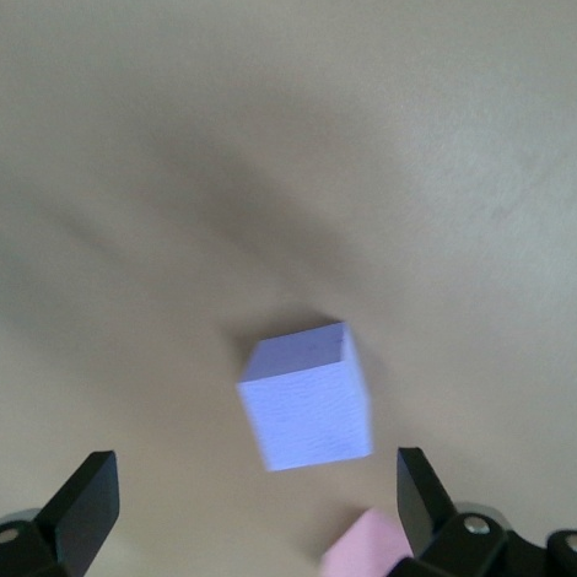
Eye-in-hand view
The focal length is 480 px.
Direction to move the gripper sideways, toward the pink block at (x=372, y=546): right.
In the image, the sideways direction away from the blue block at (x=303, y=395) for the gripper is left.
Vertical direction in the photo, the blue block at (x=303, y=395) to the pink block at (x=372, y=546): down.
